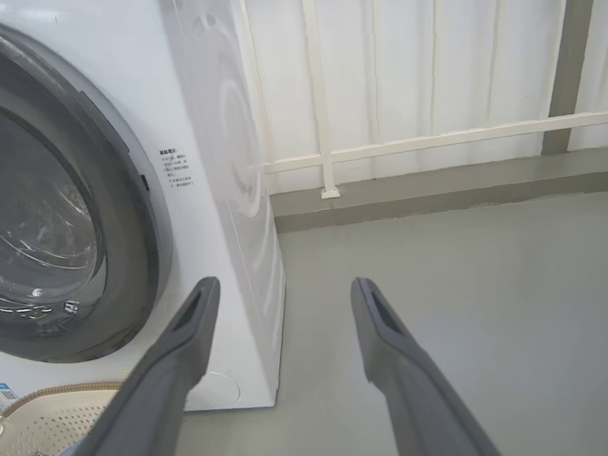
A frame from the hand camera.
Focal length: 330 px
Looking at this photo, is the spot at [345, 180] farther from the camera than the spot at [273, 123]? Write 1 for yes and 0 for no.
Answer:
1
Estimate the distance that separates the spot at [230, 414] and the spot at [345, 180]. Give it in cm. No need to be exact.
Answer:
approximately 94cm
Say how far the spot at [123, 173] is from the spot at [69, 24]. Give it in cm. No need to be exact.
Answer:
approximately 15cm
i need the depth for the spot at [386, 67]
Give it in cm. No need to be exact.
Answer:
approximately 107cm
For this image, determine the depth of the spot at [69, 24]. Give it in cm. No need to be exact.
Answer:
approximately 30cm
